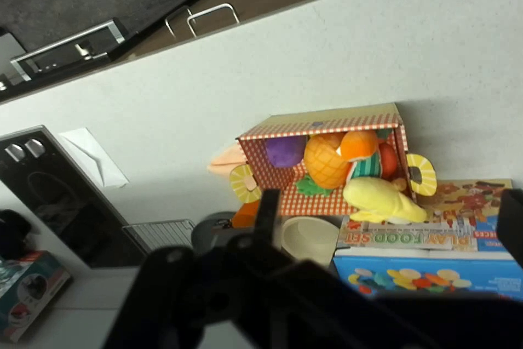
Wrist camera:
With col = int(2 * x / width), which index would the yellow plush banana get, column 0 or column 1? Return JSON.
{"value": "column 1"}

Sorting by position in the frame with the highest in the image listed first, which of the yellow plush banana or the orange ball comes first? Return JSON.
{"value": "the orange ball"}

